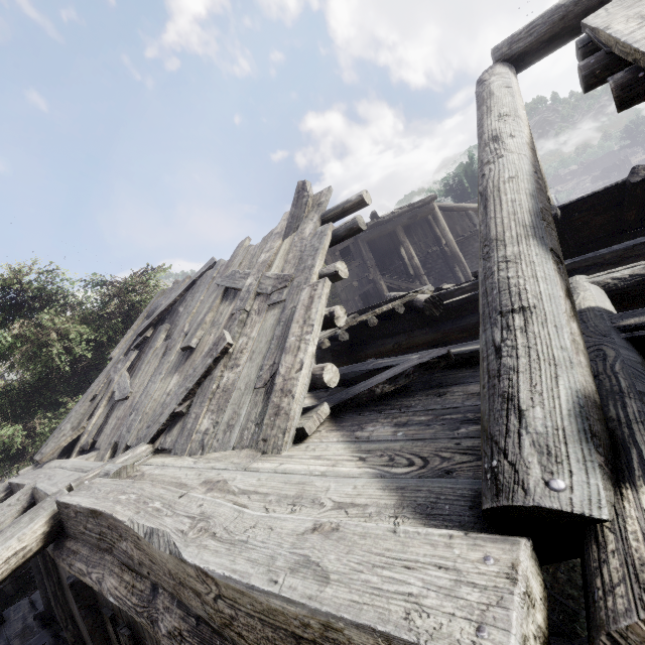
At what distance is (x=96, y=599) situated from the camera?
134 inches

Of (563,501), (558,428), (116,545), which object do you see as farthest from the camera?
(116,545)

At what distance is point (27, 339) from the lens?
1092 centimetres

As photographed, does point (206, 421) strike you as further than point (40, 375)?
No

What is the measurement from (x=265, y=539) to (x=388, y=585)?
0.75 m

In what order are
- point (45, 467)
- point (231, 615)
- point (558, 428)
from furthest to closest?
point (45, 467) → point (231, 615) → point (558, 428)

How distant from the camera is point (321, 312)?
3465 millimetres

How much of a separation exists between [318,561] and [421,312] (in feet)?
20.7

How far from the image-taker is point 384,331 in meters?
8.03

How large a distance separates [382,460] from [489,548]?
1004mm

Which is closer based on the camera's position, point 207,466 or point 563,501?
point 563,501

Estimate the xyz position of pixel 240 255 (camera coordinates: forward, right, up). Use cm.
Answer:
(663, -169, 138)

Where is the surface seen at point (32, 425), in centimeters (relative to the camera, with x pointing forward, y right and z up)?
(1004, -902, -322)

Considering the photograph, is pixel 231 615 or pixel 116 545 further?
pixel 116 545

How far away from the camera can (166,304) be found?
771cm

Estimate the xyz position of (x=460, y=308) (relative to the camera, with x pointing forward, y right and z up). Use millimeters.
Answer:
(6867, 2929, 290)

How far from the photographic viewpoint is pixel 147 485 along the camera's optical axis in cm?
289

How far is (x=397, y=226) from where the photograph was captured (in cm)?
1828

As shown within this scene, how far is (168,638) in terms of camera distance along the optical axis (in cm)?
196

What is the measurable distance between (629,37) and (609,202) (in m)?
5.06

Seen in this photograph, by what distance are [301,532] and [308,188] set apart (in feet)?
17.0

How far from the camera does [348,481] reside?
6.33 feet

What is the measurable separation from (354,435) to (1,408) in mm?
14574
